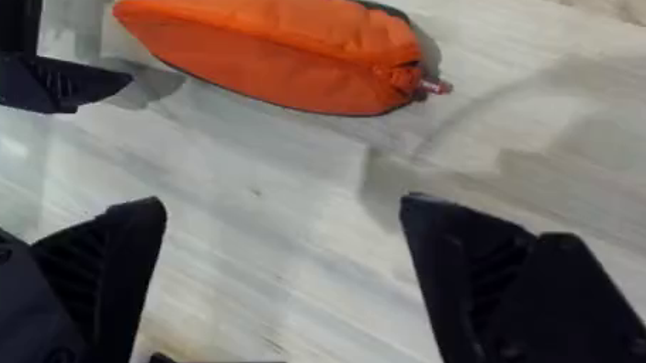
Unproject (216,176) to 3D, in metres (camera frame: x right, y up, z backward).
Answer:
(-0.096, 0.005, -0.458)

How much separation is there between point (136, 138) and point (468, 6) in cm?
30.9

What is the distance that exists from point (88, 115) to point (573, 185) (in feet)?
1.392

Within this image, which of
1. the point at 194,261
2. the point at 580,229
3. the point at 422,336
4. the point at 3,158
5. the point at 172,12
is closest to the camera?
the point at 172,12

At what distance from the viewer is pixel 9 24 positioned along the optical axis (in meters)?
0.372

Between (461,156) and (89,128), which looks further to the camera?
(89,128)

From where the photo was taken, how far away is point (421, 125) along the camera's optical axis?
1.300 feet

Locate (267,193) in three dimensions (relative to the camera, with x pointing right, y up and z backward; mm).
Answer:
(-49, -10, -444)

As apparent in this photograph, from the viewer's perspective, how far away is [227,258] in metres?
0.467

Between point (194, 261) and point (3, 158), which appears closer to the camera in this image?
point (194, 261)

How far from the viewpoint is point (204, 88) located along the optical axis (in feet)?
1.468

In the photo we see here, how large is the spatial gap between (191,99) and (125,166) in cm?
10.0

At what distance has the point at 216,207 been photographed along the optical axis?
1.517ft

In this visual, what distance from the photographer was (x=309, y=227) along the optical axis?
1.434 feet

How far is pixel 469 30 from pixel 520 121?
0.241ft

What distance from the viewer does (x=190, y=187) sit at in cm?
46.8

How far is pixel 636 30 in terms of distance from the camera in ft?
1.135

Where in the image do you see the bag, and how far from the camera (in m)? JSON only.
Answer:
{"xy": [274, 46], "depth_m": 0.334}
